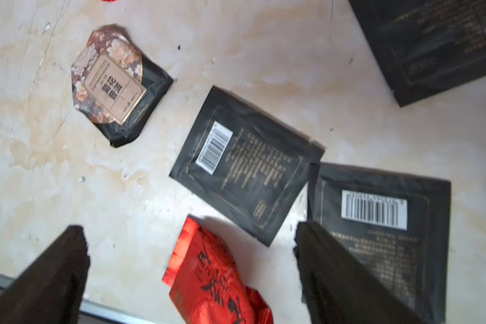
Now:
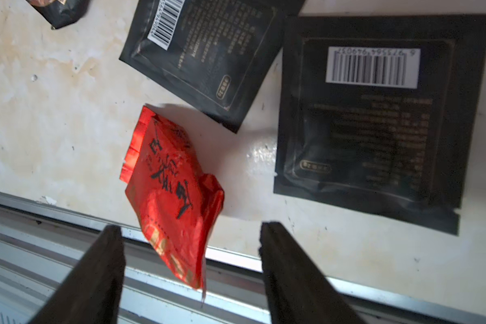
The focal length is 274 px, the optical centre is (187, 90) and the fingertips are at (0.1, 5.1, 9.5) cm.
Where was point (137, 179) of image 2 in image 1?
[184, 285]
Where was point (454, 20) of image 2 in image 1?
[428, 183]
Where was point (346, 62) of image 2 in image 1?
[356, 203]
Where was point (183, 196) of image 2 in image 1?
[235, 312]
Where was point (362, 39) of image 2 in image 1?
[366, 187]
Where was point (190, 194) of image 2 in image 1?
[242, 310]
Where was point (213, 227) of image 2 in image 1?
out of view
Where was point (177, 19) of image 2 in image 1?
[222, 153]
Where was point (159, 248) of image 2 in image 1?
out of view
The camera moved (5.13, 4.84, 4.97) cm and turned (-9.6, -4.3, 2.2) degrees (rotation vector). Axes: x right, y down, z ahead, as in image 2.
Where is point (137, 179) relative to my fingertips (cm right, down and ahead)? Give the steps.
Same point in image 1: (184, 285)
Lens distortion: small
Without the rotation = (184, 285) rotated by (9.6, 4.3, -2.2) degrees = (210, 223)
Parallax in x = 210 - 137 = 73 px
Pixels from centre = 210 - 187 = 23 px
Depth = (focal length * move right - pixels from centre * move ahead) / parallax = (274 * 5.13 - 23 * 4.97) / 73 = (1405.62 - 114.31) / 73 = 1291.31 / 73 = 17.7 cm
Right of the camera ≈ -3.3 cm
Down from the camera ≈ 5.4 cm
From the fingertips = (right, down, depth) - fingertips = (-3.3, 5.4, 17.7) - (0.1, 5.1, 9.5) = (-3.4, 0.3, 8.2) cm
Between the fingers? no
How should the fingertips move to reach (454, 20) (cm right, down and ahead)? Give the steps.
Same point in image 1: (428, 183)
Lens distortion: small, but non-square pixels can throw off triangulation
Depth ≈ 11.8 cm
Right of the camera = (x - centre x) * depth / focal length = (454 - 187) * 11.8 / 274 = 11.5 cm
Down from the camera = (y - centre y) * depth / focal length = (20 - 90) * 11.8 / 274 = -3.0 cm
From the fingertips = (right, down, depth) - fingertips = (11.5, -3.0, 11.8) - (0.1, 5.1, 9.5) = (11.4, -8.1, 2.3) cm
Between the fingers? no
